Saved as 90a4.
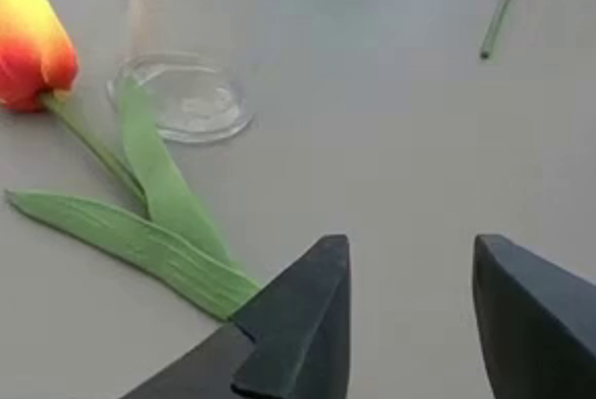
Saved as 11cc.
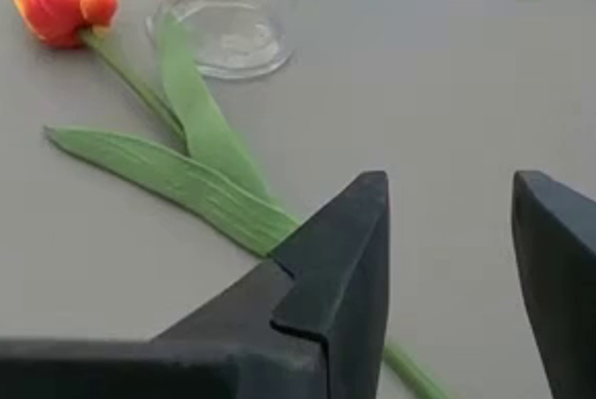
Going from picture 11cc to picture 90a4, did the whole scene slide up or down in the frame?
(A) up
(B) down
B
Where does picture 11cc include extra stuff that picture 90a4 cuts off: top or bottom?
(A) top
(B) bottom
B
